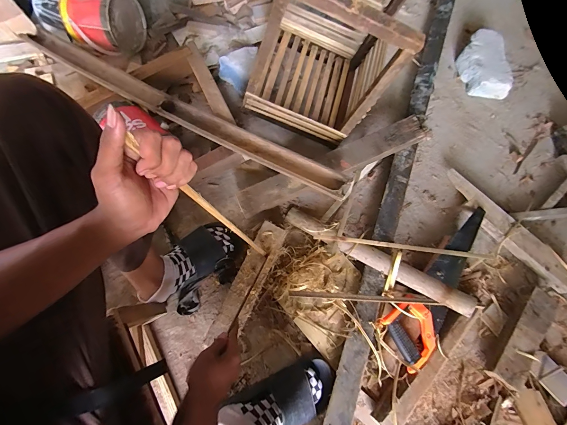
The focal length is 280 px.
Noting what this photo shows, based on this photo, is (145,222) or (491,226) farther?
(491,226)

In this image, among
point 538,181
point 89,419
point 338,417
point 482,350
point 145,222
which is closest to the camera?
point 145,222

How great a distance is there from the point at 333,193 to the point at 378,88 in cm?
23.3

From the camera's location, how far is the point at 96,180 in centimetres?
24.6

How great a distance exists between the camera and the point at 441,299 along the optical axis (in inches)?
24.25

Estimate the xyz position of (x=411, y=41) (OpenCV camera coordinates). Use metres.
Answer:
(0.218, -0.291, 0.483)

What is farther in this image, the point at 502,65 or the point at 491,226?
the point at 502,65

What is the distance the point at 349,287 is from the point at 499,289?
393 millimetres

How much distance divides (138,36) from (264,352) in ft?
3.230

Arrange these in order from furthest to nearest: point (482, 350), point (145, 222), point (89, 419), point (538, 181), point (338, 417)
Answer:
1. point (538, 181)
2. point (482, 350)
3. point (338, 417)
4. point (89, 419)
5. point (145, 222)

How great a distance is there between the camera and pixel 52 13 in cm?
85.2

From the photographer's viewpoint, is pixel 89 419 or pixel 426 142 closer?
pixel 89 419

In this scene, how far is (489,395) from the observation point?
2.141 ft

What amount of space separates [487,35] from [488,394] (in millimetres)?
1024

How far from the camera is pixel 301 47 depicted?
857 mm

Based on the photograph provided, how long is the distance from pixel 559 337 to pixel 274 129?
918 mm

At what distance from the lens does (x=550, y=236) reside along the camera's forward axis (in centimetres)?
78.2

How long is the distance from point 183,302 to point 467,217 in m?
0.757

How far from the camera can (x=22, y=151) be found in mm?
410

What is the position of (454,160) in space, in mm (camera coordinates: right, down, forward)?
(504, -154, 835)

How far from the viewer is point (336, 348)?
2.158 feet

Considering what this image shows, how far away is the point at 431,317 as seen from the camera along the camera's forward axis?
0.650 metres

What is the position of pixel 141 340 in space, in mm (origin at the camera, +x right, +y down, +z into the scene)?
(-314, 285, 627)
